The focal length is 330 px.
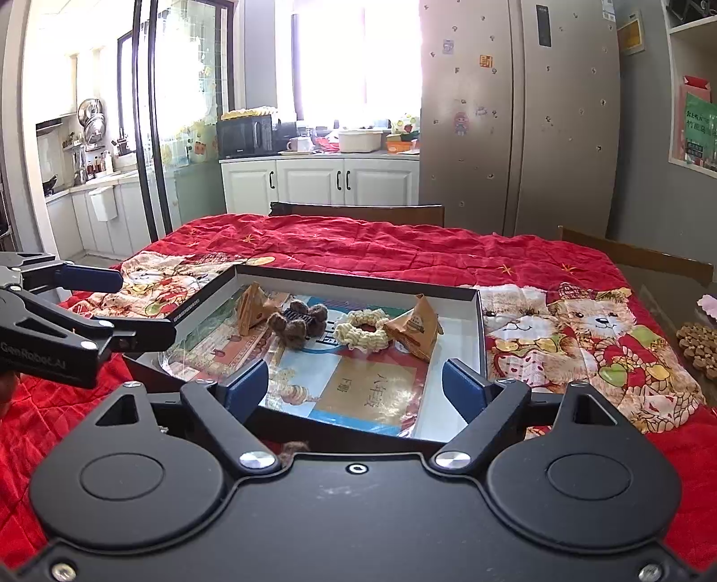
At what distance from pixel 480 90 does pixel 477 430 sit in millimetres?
1431

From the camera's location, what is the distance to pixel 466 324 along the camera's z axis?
0.355 meters

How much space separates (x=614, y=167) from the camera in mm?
1073

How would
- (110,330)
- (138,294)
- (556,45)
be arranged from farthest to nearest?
(556,45), (138,294), (110,330)

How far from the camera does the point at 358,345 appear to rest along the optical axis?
0.308 metres

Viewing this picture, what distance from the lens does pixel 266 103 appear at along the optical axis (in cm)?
214.2

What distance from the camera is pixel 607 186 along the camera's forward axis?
1119 mm

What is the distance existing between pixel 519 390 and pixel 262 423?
7.64 inches

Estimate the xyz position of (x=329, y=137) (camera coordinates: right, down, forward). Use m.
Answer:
(-0.177, -0.946, 2.045)

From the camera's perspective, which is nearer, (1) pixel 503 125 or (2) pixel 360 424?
(2) pixel 360 424

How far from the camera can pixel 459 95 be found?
46.28 inches

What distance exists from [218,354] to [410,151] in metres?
1.746

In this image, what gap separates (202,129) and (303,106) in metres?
0.747

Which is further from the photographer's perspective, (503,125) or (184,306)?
(503,125)

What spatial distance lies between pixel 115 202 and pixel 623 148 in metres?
3.530

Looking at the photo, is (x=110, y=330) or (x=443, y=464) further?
(x=110, y=330)

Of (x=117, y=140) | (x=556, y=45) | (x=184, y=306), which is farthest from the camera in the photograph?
(x=117, y=140)

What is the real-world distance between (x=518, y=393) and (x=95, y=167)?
163.08 inches

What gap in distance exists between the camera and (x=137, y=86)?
1.330 meters

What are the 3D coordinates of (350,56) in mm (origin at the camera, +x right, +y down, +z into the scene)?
(-39, -1565, 1939)

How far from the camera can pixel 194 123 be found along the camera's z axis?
192.1cm

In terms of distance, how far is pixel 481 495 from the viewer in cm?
4.6

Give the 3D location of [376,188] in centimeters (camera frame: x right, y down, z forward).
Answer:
(11.4, -52.1, 182.4)
